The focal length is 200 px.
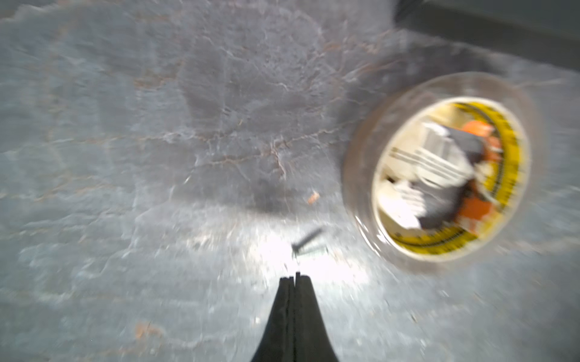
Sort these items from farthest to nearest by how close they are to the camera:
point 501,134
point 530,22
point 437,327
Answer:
1. point 437,327
2. point 501,134
3. point 530,22

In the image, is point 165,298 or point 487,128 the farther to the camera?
point 165,298

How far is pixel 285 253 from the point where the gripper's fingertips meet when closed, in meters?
0.03

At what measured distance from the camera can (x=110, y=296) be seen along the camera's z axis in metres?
0.13

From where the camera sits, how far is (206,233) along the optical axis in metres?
0.12

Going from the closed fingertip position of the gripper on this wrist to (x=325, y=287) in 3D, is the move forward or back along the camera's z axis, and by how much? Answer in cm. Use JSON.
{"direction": "forward", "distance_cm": 4.0}

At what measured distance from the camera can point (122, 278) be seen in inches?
4.91

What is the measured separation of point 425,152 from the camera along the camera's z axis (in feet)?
0.35

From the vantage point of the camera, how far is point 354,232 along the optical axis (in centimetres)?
12.7

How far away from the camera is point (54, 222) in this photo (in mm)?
114

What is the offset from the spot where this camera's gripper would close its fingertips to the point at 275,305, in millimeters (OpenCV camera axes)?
(-6, -6, -22)

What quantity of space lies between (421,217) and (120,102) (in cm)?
17.9

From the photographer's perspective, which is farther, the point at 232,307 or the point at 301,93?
the point at 232,307

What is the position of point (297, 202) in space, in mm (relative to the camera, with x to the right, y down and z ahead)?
(3, 15, 120)

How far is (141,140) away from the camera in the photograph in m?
0.11

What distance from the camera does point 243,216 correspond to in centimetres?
12.0

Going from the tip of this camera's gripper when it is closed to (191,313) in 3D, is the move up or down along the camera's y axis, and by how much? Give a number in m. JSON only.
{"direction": "down", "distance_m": 0.035}

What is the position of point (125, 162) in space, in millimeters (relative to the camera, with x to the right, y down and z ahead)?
(-90, -7, 109)

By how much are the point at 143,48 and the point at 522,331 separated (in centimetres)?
30.7

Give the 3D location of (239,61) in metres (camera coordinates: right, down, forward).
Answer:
(-0.026, -0.054, 0.101)

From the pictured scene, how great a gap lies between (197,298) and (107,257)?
0.189 ft

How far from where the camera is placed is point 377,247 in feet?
0.38

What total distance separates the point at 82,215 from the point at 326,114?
0.15 m

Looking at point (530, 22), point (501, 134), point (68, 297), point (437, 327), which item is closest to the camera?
point (530, 22)

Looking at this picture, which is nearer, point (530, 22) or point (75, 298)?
point (530, 22)

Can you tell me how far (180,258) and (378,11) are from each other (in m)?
0.17
